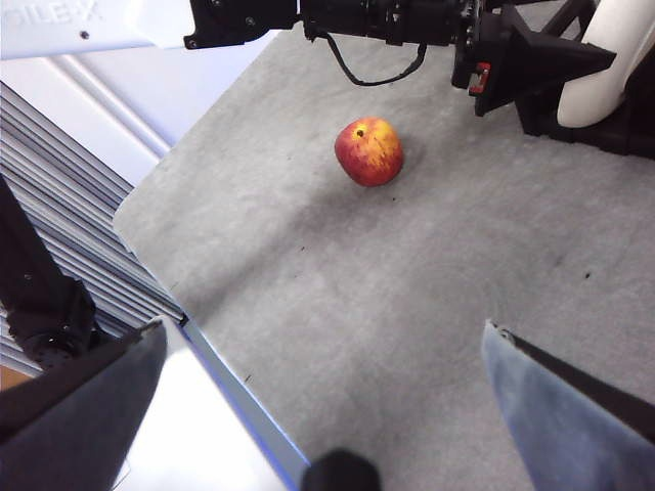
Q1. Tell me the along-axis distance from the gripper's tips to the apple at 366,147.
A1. Approximately 15in.

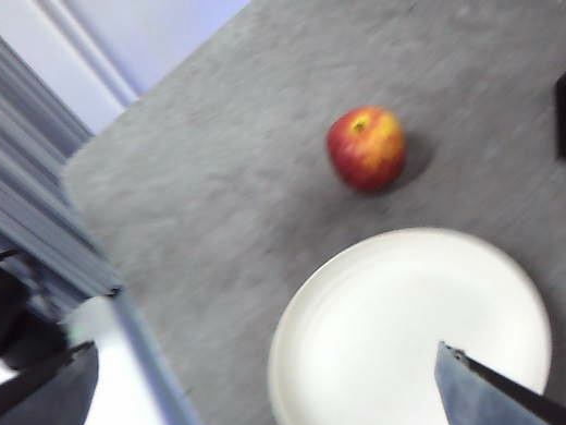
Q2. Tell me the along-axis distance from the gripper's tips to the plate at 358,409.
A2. Approximately 7in.

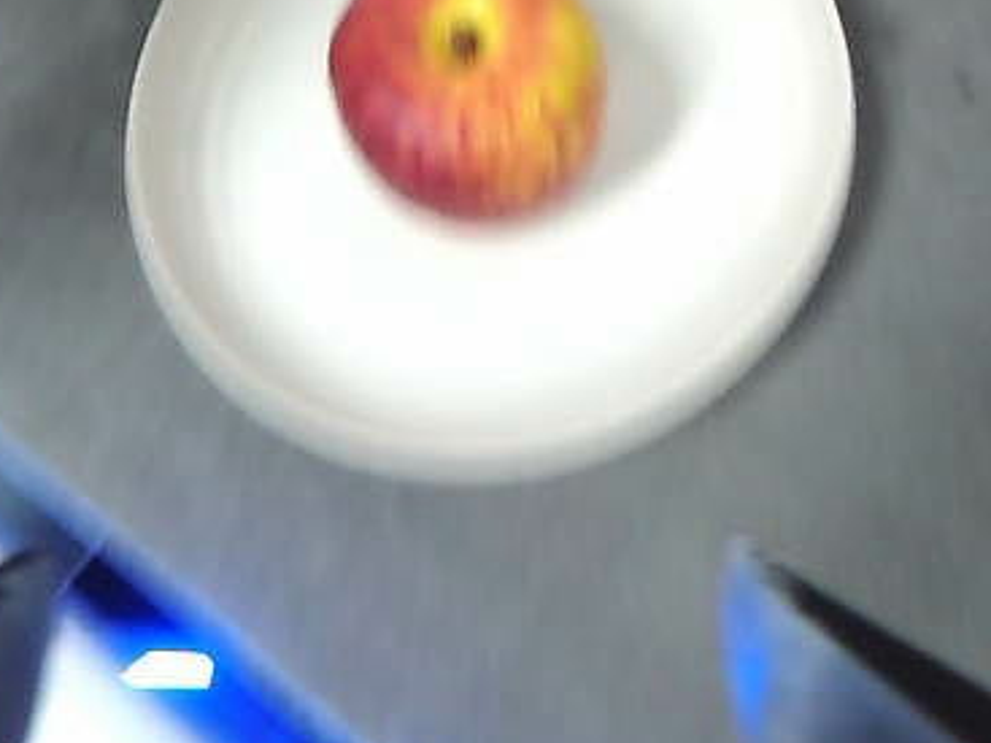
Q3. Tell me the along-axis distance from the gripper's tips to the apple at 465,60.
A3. Approximately 7in.

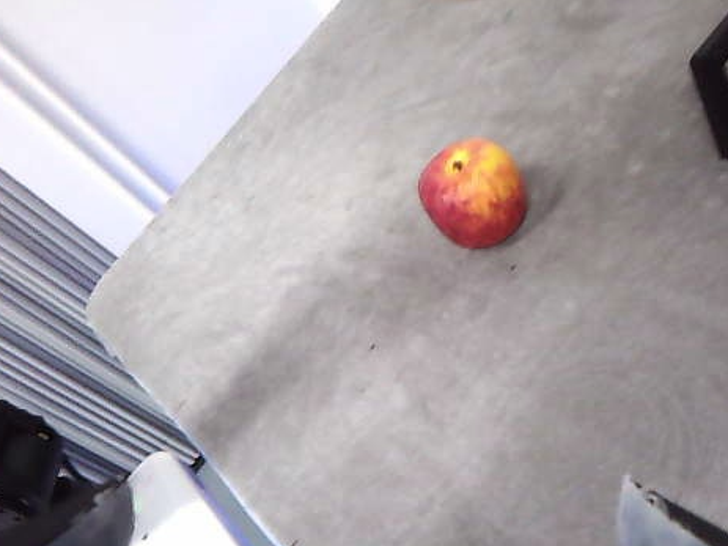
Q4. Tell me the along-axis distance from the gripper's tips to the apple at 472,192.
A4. Approximately 15in.

